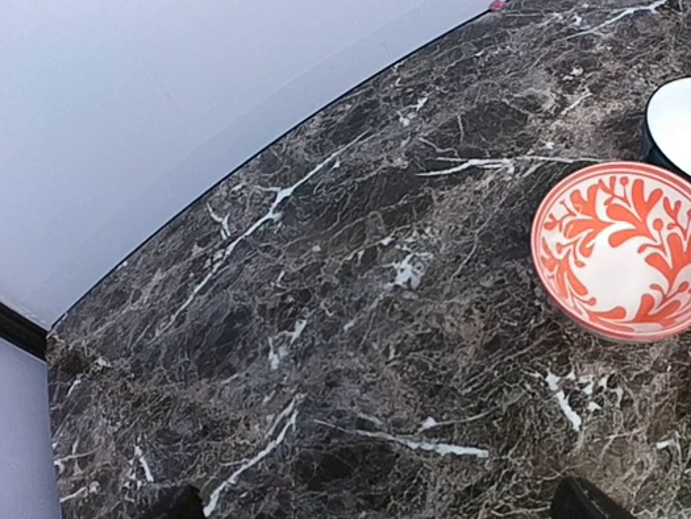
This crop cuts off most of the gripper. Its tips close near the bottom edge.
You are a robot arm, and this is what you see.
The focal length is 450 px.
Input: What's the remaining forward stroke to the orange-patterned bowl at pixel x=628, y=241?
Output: 18.0 cm
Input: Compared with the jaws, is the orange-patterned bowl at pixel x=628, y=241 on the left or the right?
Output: right
